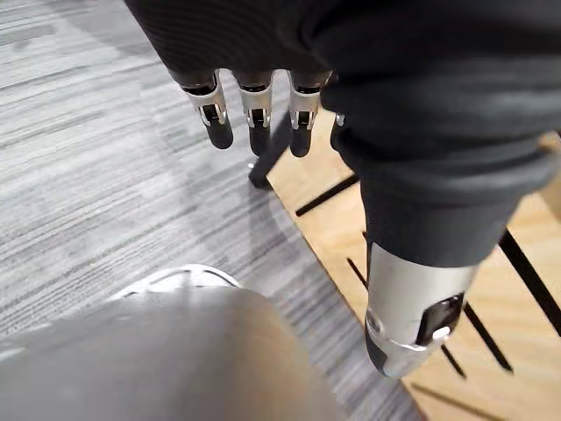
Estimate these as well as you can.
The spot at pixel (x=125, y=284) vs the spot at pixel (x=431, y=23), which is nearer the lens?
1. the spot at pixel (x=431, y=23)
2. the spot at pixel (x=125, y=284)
1
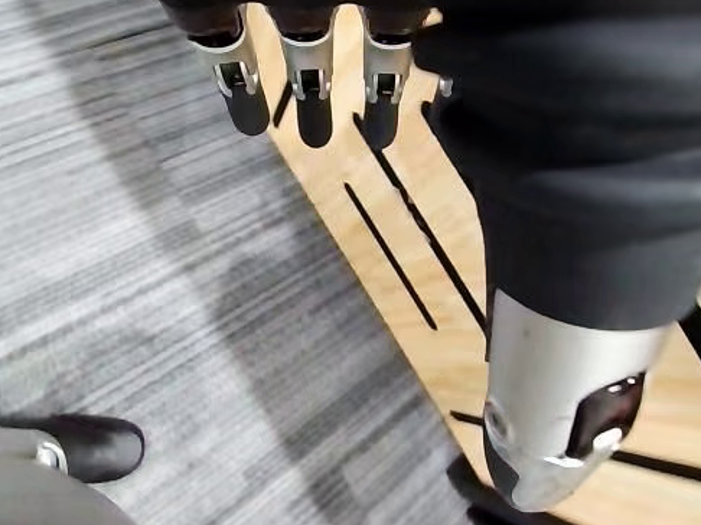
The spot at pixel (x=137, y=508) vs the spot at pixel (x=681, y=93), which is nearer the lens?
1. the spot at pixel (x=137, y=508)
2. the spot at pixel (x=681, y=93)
2
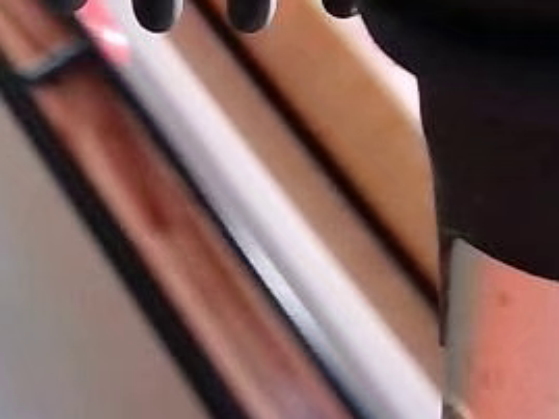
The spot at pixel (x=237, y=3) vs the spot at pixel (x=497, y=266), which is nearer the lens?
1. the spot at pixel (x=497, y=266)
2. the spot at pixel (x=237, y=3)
1
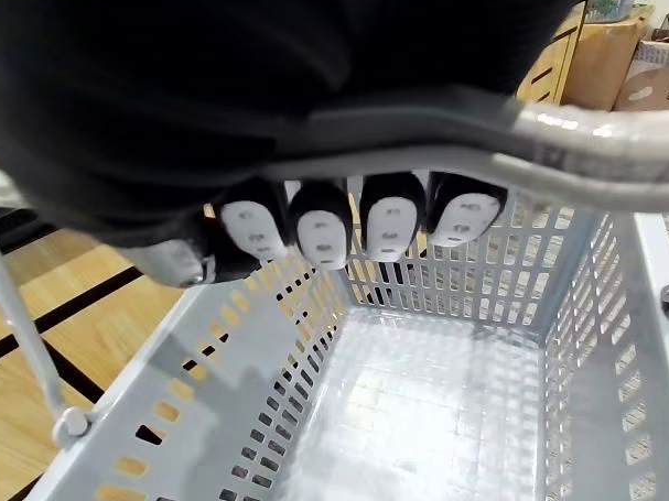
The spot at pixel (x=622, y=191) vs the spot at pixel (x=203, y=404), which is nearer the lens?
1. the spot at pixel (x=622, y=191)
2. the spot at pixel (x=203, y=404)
1
